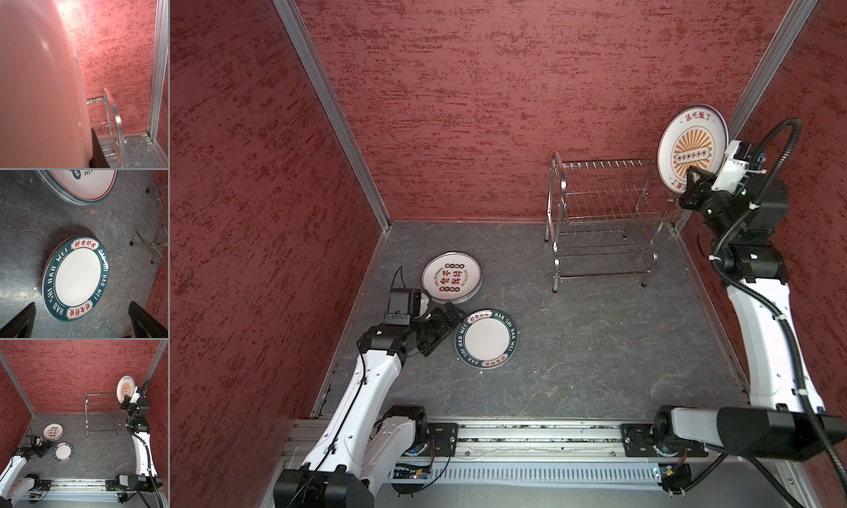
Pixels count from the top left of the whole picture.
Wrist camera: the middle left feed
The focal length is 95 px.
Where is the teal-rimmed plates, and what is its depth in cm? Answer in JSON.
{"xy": [78, 274], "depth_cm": 24.2}
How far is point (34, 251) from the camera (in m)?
0.179
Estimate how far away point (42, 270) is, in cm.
19.3
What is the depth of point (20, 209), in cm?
15.6
